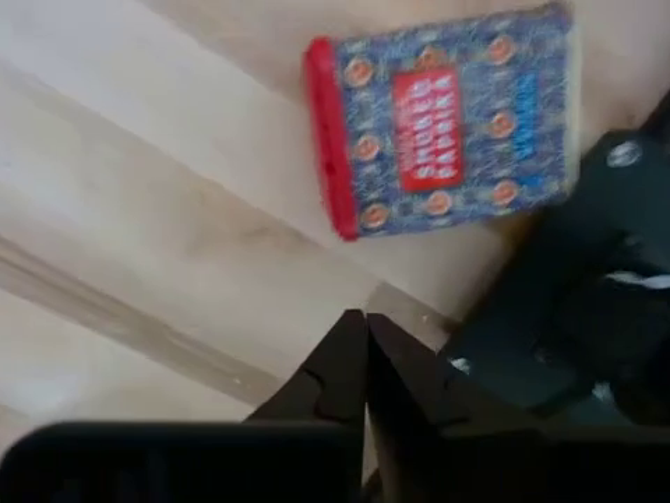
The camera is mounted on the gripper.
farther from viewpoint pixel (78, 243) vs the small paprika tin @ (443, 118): Pixel (78, 243)
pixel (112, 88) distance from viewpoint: 174 millimeters
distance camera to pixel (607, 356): 151 millimeters
